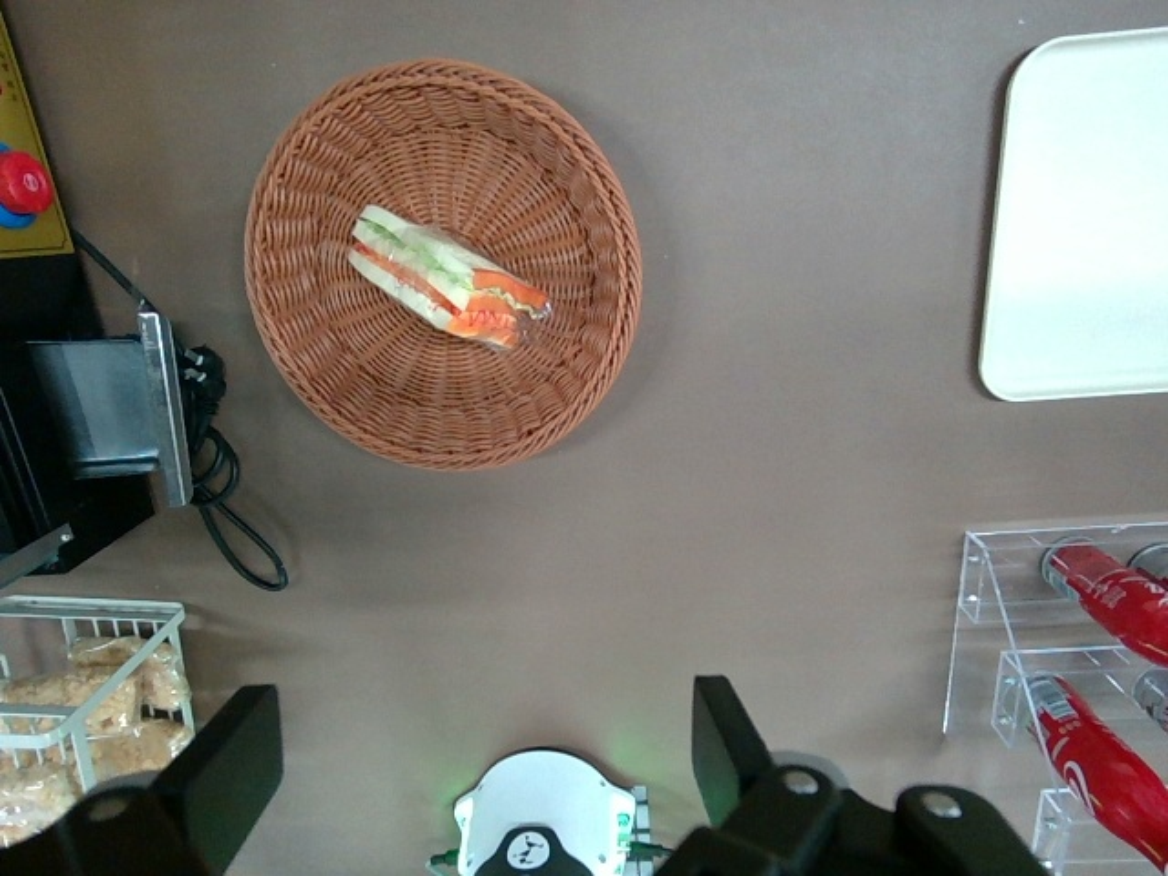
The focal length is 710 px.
Input: Which object, the cream tray or the sandwich, has more distance to the camera? Return JSON.
Output: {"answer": "cream tray"}
Input: Jaw opening for the sandwich? [centimeters] No need to be exact. Return JSON.
Output: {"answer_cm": 5}
Input: Depth reading at the round reddish-brown basket? [centimeters] No need to be exact. Return JSON.
Output: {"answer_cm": 53}
Input: Would the round reddish-brown basket go between two walls 20 cm apart? Return JSON.
Output: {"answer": false}
Input: How long is the sandwich at its longest point? [centimeters] No need to be exact. Return JSON.
Output: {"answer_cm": 14}
